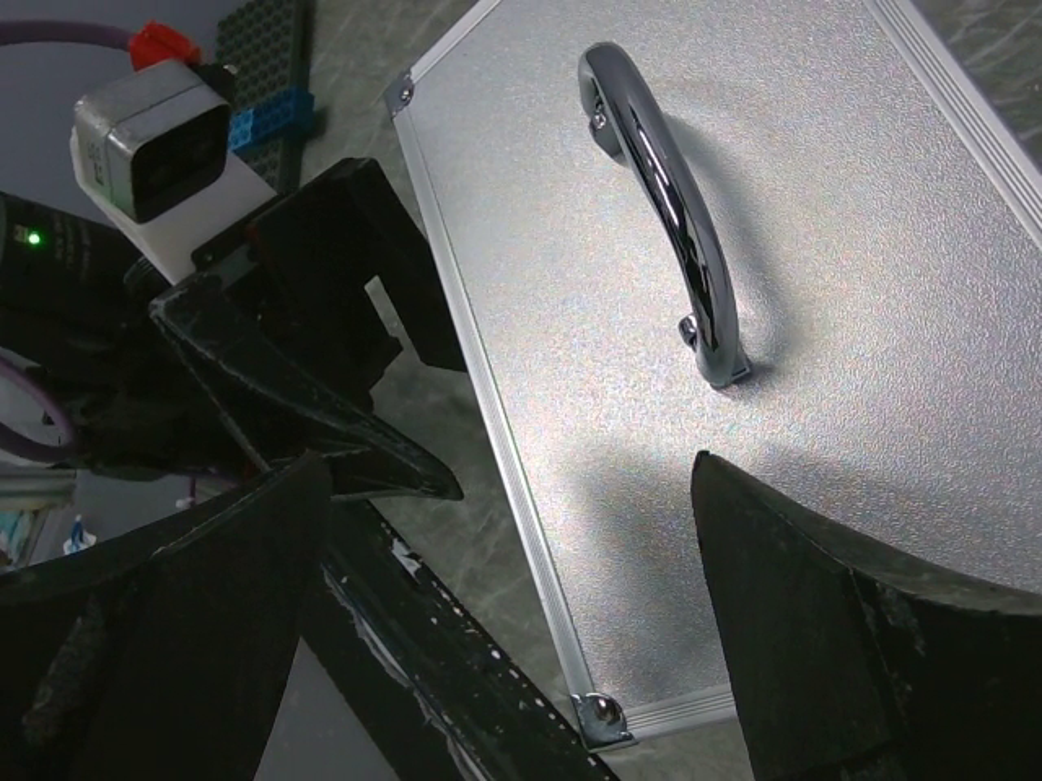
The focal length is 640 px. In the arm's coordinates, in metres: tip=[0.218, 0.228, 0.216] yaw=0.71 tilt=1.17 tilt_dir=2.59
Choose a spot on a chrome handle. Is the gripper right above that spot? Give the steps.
Chrome handle: at (673, 226)
Where the gripper would land: (601, 475)
Offset right in the image ≈ 0.040 m
Offset up in the image ≈ 0.051 m
Image right, in the arm's axes = (cos(yaw), sin(yaw)) = (cos(0.71), sin(0.71)) = (0.758, 0.652)
Image up, in the arm's axes = (-sin(yaw), cos(yaw)) = (-0.652, 0.758)
Move = offset right × image right + offset up × image up = 0.040 × (0.758, 0.652) + 0.051 × (-0.652, 0.758) = (-0.003, 0.065) m
Goal = tip + move = (0.218, 0.228) + (-0.003, 0.065) = (0.215, 0.293) m
Length of the move = √((-0.003)² + 0.065²) = 0.065 m
Lined up (within 0.02 m)? 0.065 ≥ 0.02, so no
